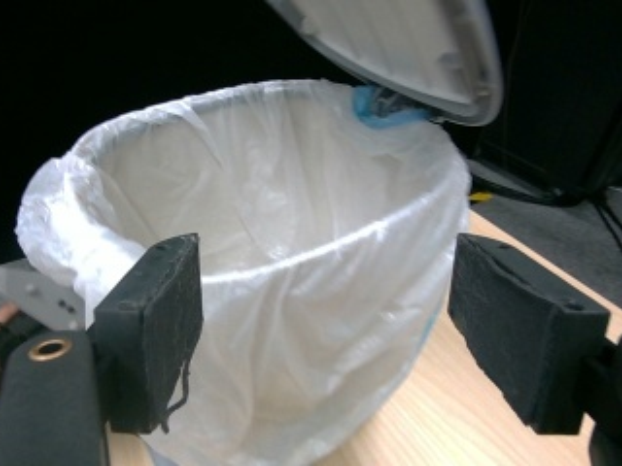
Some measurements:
> What's the range from the camera to the spot at pixel (x=34, y=191), in mm? Roughly is fine.
242
> How far is the spot at pixel (x=310, y=119) from me, looking through this camera, in mm? Roughly is fine.
325
> Compute the depth of the white liner @ (x=286, y=292) in camera coordinates. Use mm. Roughly is fine. Don't guess: give 'NOT_FOUND' if it isn't shown.
175
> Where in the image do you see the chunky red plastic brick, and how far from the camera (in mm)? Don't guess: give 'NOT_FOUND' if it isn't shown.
NOT_FOUND
